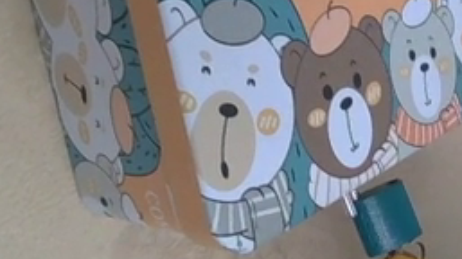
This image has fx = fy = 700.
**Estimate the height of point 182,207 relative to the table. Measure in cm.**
6.1

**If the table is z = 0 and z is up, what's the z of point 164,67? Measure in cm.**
6.8

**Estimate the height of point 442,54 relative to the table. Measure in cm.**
7.3

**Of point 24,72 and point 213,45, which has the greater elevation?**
point 213,45

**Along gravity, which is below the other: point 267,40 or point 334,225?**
point 334,225

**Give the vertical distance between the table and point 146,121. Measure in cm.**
5.4

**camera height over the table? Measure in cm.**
22.0

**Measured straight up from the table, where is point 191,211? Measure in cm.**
6.5

